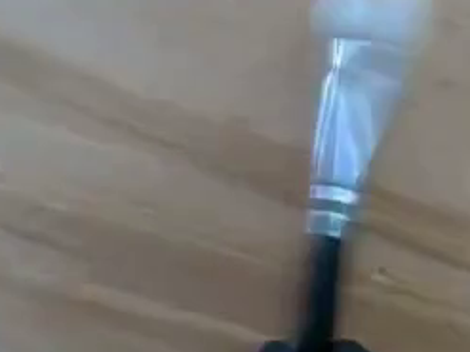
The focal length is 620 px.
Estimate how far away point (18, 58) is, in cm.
9.3
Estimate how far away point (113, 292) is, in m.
0.102
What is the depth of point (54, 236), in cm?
10.0
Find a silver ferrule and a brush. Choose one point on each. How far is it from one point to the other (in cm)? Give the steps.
Silver ferrule: at (366, 65), depth ≈ 9.2 cm
Brush: at (370, 12), depth ≈ 9.0 cm
Offset across the image ≈ 0.7 cm
Depth offset = 9.2 - 9.0 = 0.2 cm
Distance = √(offset across the image² + depth offset²) = √(0.7² + 0.2²) = 0.7 cm
